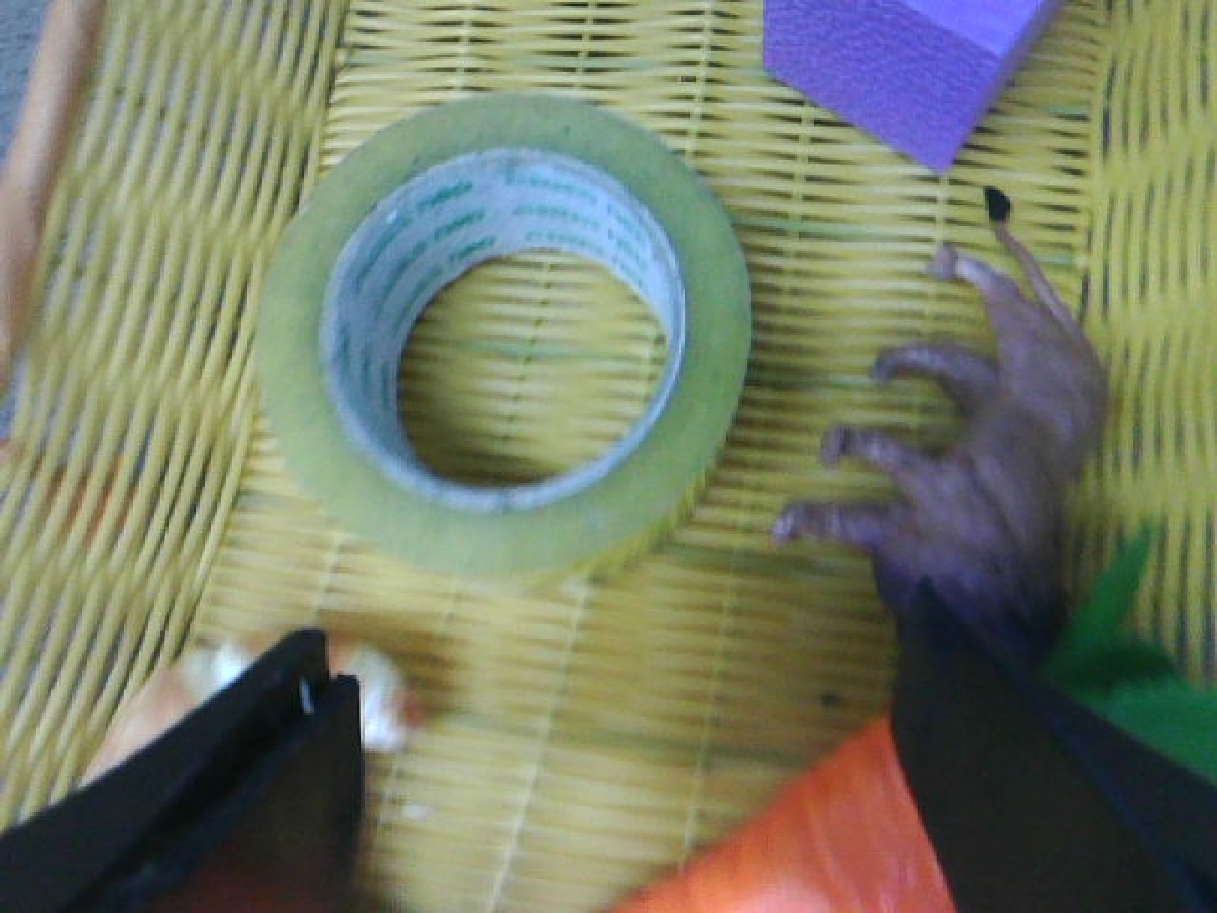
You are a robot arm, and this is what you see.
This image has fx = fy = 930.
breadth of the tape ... 11.1 centimeters
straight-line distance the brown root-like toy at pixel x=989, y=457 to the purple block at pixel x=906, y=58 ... 9.6 centimeters
